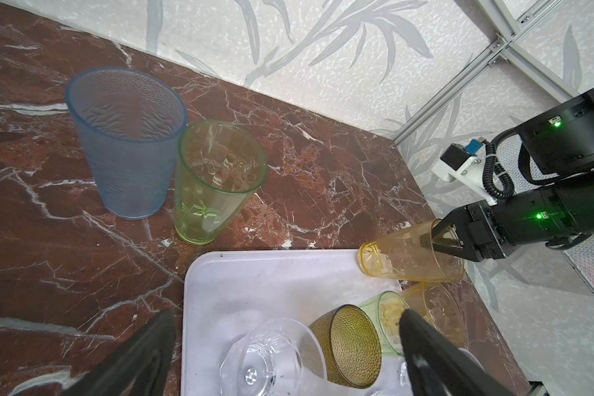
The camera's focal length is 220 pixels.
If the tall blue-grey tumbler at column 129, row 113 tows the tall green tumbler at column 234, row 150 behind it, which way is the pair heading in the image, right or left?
left
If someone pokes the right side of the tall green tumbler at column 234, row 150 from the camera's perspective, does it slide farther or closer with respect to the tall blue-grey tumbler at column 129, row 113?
closer
